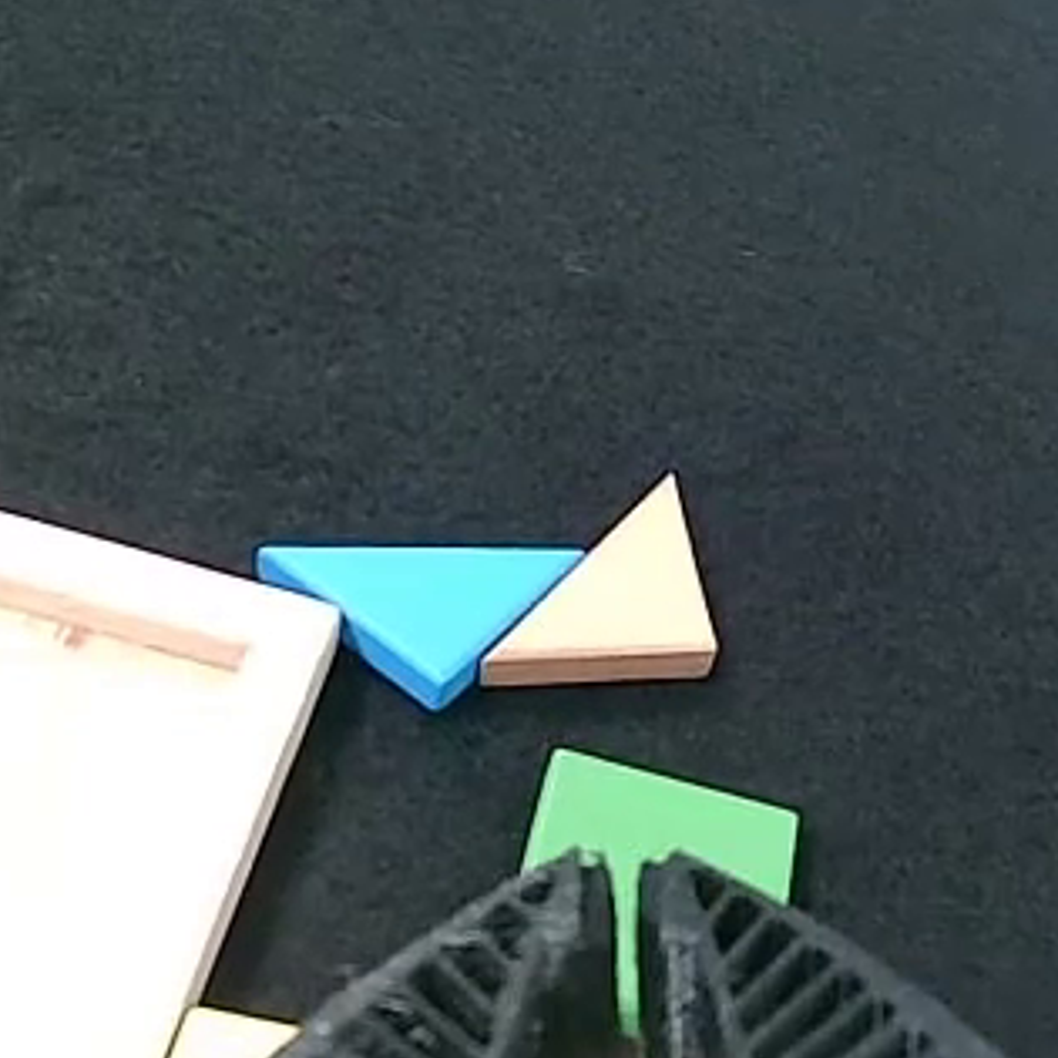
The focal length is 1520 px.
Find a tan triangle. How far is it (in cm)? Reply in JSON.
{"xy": [626, 619], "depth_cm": 21.5}
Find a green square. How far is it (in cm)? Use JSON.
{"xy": [612, 807], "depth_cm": 19.7}
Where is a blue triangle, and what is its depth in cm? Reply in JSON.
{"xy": [424, 612], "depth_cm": 20.8}
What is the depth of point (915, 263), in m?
0.28
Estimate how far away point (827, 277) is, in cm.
27.4
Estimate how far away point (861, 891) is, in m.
0.21
